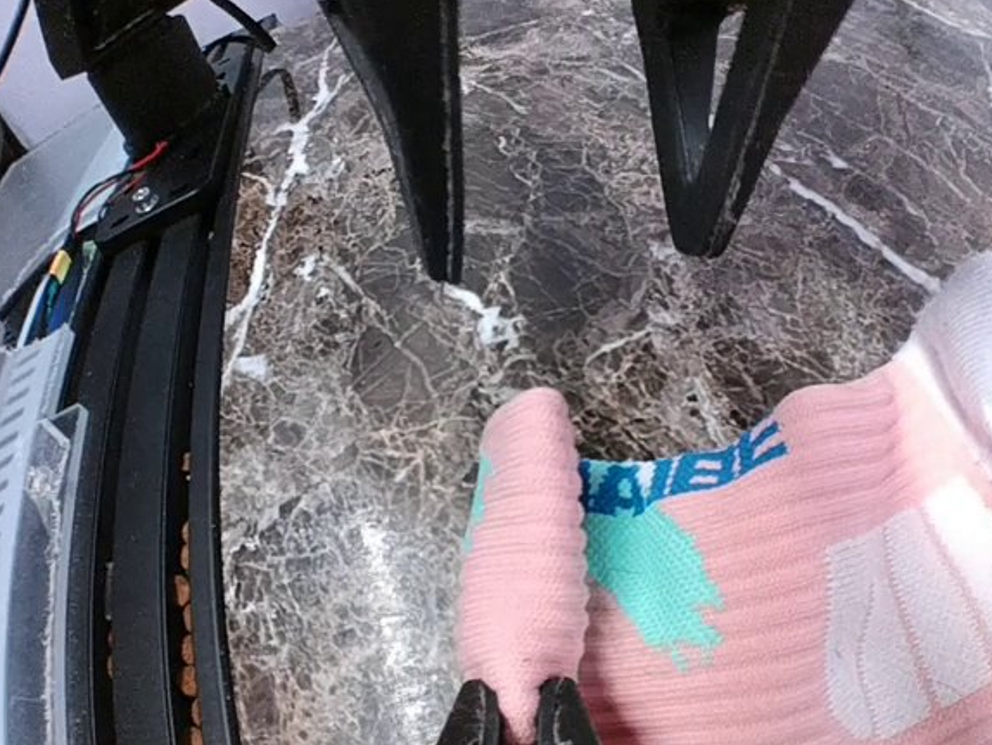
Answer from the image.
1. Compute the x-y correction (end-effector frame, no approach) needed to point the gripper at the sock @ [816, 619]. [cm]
right: 5.1 / up: 1.5
